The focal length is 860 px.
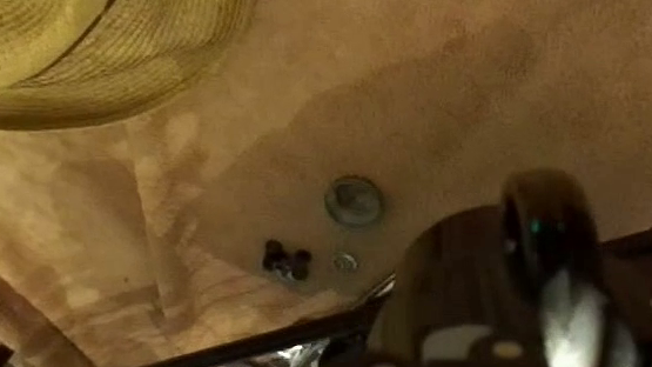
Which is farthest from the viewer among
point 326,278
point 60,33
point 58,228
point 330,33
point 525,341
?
point 58,228

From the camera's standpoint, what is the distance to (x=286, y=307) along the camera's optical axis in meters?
0.744

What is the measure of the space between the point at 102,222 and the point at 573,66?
0.413 meters

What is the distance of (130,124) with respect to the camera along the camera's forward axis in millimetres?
650

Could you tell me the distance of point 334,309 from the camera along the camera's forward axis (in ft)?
2.401

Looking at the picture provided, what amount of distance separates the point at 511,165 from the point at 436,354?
492mm

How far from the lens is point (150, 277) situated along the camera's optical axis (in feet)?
2.500

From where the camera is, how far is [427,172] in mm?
632

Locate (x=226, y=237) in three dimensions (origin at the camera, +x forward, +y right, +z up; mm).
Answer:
(712, -81, -44)

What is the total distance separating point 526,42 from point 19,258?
49.0cm

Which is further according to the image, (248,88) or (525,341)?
(248,88)

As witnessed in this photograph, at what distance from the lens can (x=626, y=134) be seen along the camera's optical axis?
22.54 inches

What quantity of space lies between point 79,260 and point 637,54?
500 mm

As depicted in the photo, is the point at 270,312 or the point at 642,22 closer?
the point at 642,22

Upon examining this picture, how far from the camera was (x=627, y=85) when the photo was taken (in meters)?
0.553

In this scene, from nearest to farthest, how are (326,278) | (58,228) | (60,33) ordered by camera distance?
(60,33) < (326,278) < (58,228)

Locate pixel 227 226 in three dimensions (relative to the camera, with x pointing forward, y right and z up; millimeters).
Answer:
(706, -79, -35)

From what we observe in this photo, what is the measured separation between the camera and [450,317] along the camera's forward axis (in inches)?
5.73

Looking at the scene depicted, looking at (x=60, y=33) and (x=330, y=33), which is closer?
(x=60, y=33)

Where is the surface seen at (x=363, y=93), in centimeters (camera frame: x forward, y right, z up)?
(61.0, 2.7, 6.3)

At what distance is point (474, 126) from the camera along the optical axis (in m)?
0.600

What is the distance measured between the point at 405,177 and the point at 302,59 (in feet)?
0.379

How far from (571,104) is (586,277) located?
1.436ft
